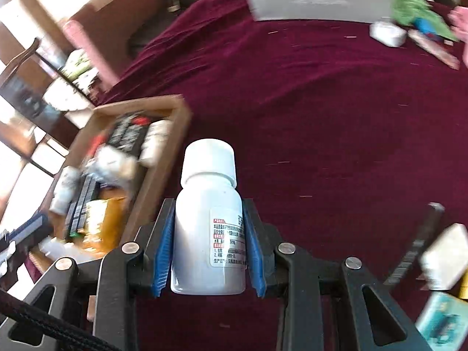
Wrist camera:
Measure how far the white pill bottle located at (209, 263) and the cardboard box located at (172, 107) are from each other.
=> ~249 mm
